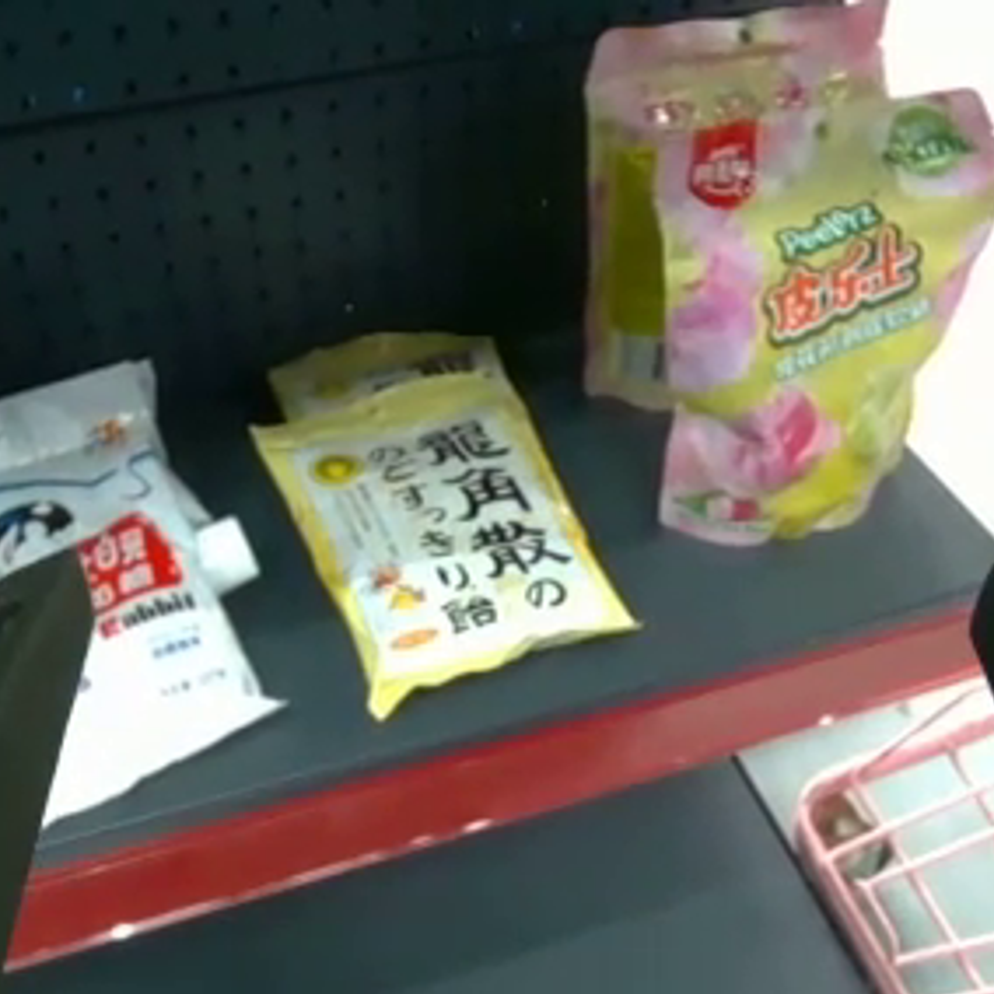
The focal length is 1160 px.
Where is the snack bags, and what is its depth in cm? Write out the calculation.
Location: (435, 509)
Endpoints: (326, 580), (555, 483)
Apparent span = √((555 - 326)² + (580 - 483)²) = 249 px
Actual span ≈ 12.7 cm
Depth = focal length · actual span / apparent span = 1160 · 12.7 / 249 = 59.2 cm
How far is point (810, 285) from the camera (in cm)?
51.0
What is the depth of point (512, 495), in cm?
57.3
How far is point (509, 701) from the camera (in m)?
0.52
